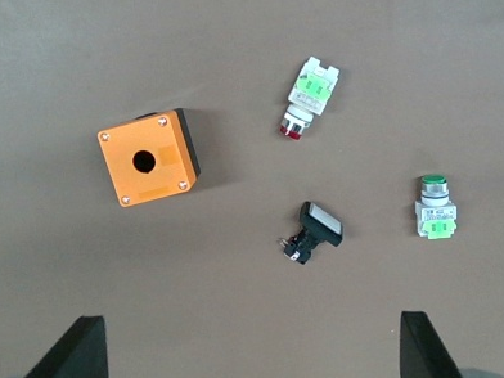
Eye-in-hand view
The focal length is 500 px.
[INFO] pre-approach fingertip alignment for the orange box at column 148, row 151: 122 millimeters left and 22 millimeters up
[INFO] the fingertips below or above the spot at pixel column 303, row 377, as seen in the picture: above
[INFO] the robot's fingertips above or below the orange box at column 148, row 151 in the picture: below
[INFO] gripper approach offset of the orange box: 309 millimeters
